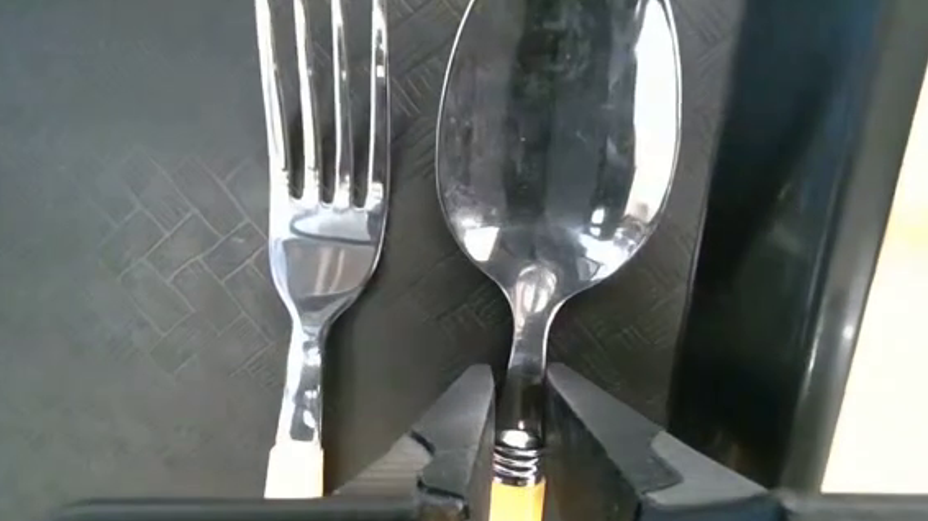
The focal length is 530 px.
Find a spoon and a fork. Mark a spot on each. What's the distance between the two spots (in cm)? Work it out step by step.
Spoon: at (556, 148), depth ~ 8.9 cm
Fork: at (318, 195), depth ~ 10.6 cm
Gap in the image plane ~ 4.5 cm
Depth gap = 10.6 - 8.9 = 1.7 cm
Straight-line distance = sqrt(gap in the image plane**2 + depth gap**2) = sqrt(4.5**2 + 1.7**2) = 4.8 cm
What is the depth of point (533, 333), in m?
0.099
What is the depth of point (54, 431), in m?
0.125
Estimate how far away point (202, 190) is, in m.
0.112
